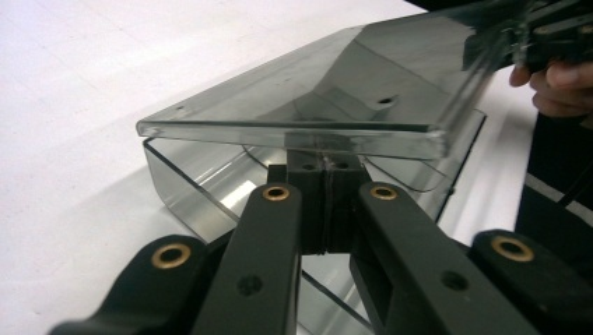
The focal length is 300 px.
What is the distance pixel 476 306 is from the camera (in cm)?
4.5

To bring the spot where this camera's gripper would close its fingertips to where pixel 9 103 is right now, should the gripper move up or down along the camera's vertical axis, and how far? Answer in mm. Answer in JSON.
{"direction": "up", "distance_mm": 35}

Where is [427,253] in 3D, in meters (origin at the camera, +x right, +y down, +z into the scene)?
(0.024, 0.016, 0.056)

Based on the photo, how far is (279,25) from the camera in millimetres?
334

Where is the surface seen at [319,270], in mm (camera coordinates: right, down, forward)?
(12, 53, 158)

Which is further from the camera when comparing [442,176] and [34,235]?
[442,176]

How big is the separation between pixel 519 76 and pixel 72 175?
12.59 inches

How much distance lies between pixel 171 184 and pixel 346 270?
9.9 cm

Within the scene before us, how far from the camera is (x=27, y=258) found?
0.132m

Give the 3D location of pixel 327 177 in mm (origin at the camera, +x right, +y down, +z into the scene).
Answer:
(8, 3, 82)

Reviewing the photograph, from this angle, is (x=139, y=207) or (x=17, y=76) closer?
(x=139, y=207)

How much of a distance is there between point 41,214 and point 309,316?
0.138 m

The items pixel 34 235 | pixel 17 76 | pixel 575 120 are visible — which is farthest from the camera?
pixel 575 120

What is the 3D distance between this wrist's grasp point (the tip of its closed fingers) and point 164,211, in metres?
0.097

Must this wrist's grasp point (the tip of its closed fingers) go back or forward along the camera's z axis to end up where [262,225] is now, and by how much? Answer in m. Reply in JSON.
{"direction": "back", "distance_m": 0.043}

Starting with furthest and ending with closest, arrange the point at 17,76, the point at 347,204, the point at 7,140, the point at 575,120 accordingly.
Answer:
the point at 575,120 > the point at 17,76 > the point at 7,140 > the point at 347,204

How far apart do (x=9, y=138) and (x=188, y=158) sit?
0.319 feet

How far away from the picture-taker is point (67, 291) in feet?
0.419

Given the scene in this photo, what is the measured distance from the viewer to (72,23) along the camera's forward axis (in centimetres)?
25.5

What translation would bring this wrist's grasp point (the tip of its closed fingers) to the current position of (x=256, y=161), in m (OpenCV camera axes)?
(-0.031, 0.000, 0.090)

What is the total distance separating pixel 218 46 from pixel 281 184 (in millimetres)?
242

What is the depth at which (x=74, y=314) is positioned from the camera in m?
0.123

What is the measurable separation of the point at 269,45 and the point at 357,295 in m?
0.245

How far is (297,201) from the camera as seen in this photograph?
7.3 centimetres

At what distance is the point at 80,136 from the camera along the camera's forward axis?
0.182 m

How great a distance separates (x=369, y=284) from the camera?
73 millimetres
